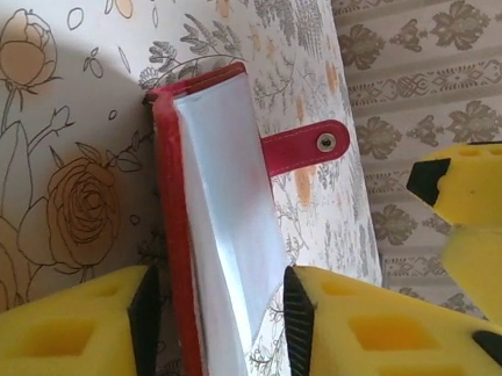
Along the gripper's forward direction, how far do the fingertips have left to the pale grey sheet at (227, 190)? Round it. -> 2 in
